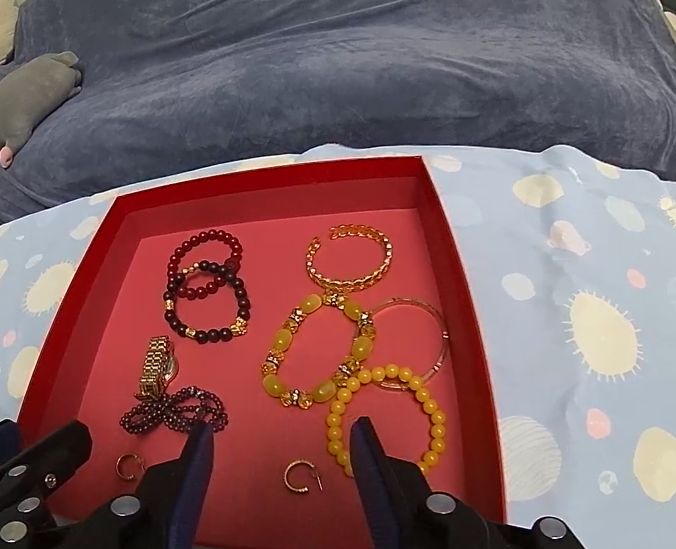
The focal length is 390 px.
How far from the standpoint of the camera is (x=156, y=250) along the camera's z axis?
0.297 m

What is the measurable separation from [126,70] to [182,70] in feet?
1.030

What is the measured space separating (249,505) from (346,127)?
27.52 inches

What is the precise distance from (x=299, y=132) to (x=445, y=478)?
69.5cm

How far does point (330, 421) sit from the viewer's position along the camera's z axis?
0.188 m

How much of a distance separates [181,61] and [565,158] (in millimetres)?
989

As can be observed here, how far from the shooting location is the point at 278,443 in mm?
186

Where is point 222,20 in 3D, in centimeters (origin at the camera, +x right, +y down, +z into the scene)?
(-28.5, -73.4, 89.8)

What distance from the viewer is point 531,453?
0.169 m

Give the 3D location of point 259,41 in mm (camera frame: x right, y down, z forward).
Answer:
(-176, -615, 869)

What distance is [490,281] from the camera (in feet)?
0.814

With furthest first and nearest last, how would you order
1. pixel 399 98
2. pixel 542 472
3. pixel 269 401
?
pixel 399 98 > pixel 269 401 > pixel 542 472

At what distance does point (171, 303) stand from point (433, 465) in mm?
193

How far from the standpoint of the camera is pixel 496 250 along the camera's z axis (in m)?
0.267

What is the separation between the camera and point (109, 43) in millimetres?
960

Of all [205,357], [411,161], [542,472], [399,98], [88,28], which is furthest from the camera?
[88,28]

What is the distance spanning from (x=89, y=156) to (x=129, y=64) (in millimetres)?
468

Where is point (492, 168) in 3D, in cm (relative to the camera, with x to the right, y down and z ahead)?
(14.6, -10.3, 33.9)

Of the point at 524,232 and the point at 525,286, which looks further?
the point at 524,232

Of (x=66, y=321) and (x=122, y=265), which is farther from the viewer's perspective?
(x=122, y=265)

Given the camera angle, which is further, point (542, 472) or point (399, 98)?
point (399, 98)

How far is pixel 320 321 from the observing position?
23.7cm

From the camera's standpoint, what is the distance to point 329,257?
271mm
